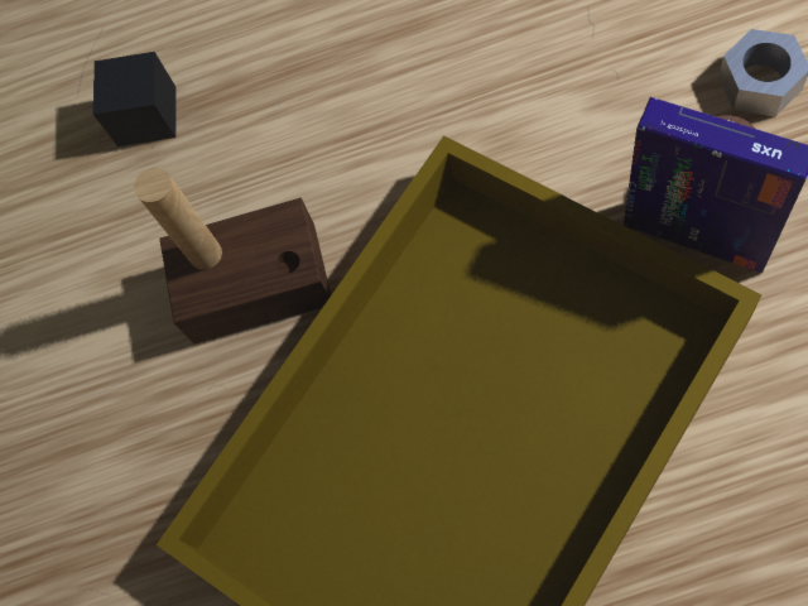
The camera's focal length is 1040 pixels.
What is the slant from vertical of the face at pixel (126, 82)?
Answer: ~90°.
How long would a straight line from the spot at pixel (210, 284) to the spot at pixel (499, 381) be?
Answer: ~0.13 m.
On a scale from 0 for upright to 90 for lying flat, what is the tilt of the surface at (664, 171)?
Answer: ~0°.
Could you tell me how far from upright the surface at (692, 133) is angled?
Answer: ~90°.
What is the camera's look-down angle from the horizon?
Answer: ~67°.
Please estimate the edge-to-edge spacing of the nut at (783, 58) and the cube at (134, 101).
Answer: ~0.26 m.
